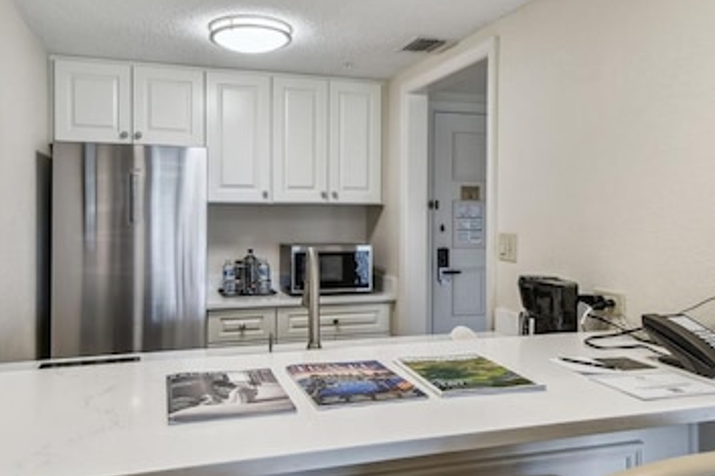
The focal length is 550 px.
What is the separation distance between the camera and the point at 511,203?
238 cm

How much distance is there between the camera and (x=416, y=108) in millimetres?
3297

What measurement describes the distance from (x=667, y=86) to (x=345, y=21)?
133 cm

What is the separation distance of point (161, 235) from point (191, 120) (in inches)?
30.7

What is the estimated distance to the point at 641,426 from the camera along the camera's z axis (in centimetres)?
110

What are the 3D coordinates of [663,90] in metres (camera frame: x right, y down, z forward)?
(0.91, -0.45, 1.68)

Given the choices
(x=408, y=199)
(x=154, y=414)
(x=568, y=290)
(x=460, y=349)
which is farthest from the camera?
(x=408, y=199)

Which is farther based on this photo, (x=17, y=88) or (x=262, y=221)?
(x=262, y=221)

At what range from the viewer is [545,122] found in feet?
7.10

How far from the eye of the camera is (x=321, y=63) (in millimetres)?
3135

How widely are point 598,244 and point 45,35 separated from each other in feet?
8.57

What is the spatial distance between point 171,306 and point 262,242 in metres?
1.05

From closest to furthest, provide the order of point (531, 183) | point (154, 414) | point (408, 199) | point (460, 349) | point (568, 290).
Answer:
point (154, 414), point (460, 349), point (568, 290), point (531, 183), point (408, 199)

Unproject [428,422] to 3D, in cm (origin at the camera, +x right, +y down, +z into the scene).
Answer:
(12, 33, 102)

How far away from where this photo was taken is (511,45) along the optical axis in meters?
2.35

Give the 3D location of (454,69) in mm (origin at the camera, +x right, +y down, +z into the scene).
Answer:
(486, -865, 2781)

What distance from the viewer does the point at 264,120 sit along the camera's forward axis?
10.8 feet

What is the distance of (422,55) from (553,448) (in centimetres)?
219

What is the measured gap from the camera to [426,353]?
4.91 ft

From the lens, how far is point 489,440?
988mm

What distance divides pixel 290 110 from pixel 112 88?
1037mm

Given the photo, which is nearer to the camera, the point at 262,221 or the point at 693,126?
the point at 693,126

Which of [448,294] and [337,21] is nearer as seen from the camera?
[337,21]
